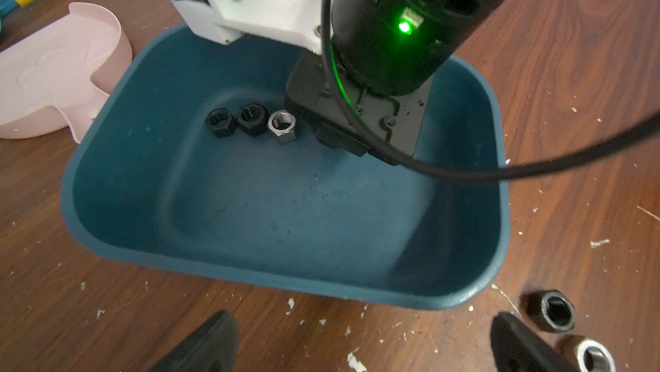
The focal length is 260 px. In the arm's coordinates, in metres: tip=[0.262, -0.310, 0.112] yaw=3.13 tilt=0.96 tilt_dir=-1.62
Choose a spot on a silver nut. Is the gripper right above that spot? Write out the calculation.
Silver nut: pixel (282, 123)
Spot straight below the gripper: (354, 317)
Offset right in the image ≈ -0.065 m
Offset up in the image ≈ 0.142 m
Image right, in the arm's axes = (cos(yaw), sin(yaw)) = (cos(3.13), sin(3.13)) = (-1.000, 0.012)
Image up, in the arm's axes = (-sin(yaw), cos(yaw)) = (-0.012, -1.000)
Move = offset right × image right + offset up × image up = -0.065 × (-1.000, 0.012) + 0.142 × (-0.012, -1.000) = (0.063, -0.143) m
Goal = tip + move = (0.262, -0.310) + (0.063, -0.143) = (0.325, -0.453) m
Distance to move = √(0.063² + (-0.143)²) = 0.156 m
Lined up (within 0.02 m)? 0.156 ≥ 0.02, so no
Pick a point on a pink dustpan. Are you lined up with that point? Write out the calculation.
Pink dustpan: pixel (50, 82)
Spot straight below the gripper: (354, 317)
Offset right in the image ≈ -0.281 m
Offset up in the image ≈ 0.181 m
Image right, in the arm's axes = (cos(yaw), sin(yaw)) = (cos(3.13), sin(3.13)) = (-1.000, 0.012)
Image up, in the arm's axes = (-sin(yaw), cos(yaw)) = (-0.012, -1.000)
Move = offset right × image right + offset up × image up = -0.281 × (-1.000, 0.012) + 0.181 × (-0.012, -1.000) = (0.279, -0.184) m
Goal = tip + move = (0.262, -0.310) + (0.279, -0.184) = (0.541, -0.494) m
Distance to move = √(0.279² + (-0.184)²) = 0.334 m
Lined up (within 0.02 m)? 0.334 ≥ 0.02, so no
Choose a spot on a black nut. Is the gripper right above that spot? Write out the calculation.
Black nut: pixel (254, 114)
Spot straight below the gripper: (354, 317)
Offset right in the image ≈ -0.090 m
Offset up in the image ≈ 0.147 m
Image right, in the arm's axes = (cos(yaw), sin(yaw)) = (cos(3.13), sin(3.13)) = (-1.000, 0.012)
Image up, in the arm's axes = (-sin(yaw), cos(yaw)) = (-0.012, -1.000)
Move = offset right × image right + offset up × image up = -0.090 × (-1.000, 0.012) + 0.147 × (-0.012, -1.000) = (0.088, -0.148) m
Goal = tip + move = (0.262, -0.310) + (0.088, -0.148) = (0.350, -0.458) m
Distance to move = √(0.088² + (-0.148)²) = 0.172 m
Lined up (within 0.02 m)? 0.172 ≥ 0.02, so no
